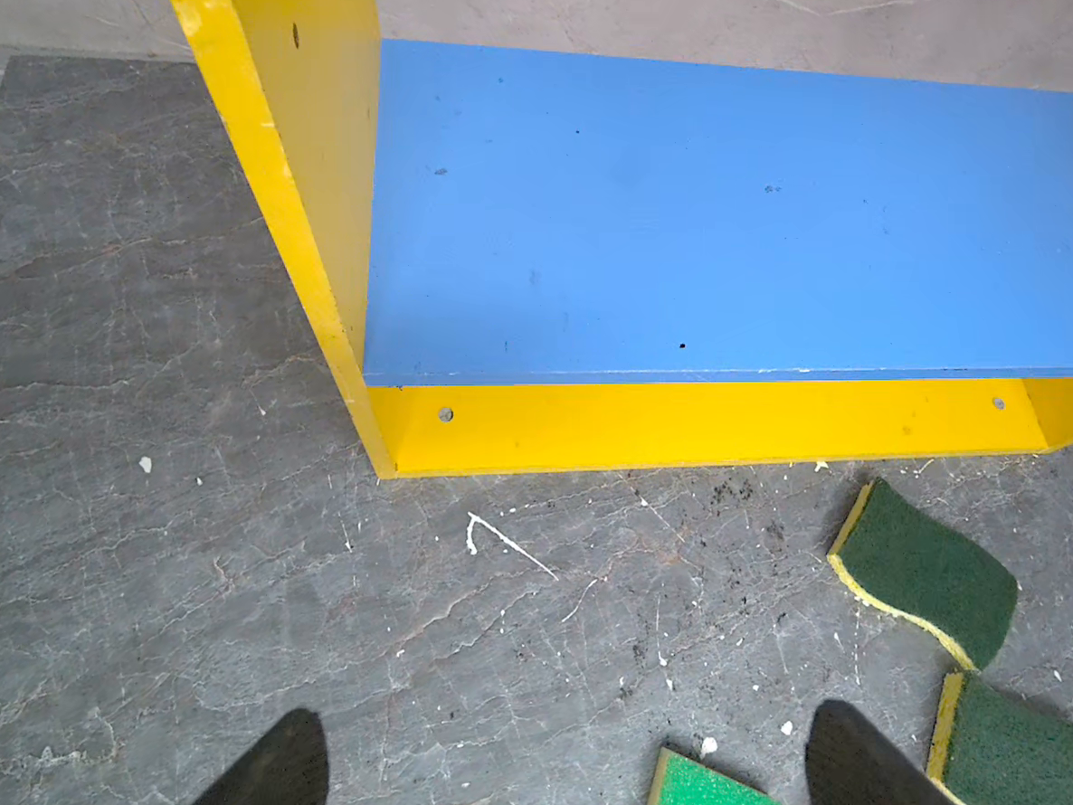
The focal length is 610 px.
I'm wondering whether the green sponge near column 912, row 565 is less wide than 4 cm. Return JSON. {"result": false}
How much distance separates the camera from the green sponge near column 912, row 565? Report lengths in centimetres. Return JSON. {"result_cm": 40.0}
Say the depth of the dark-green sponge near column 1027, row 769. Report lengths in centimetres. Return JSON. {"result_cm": 36.3}
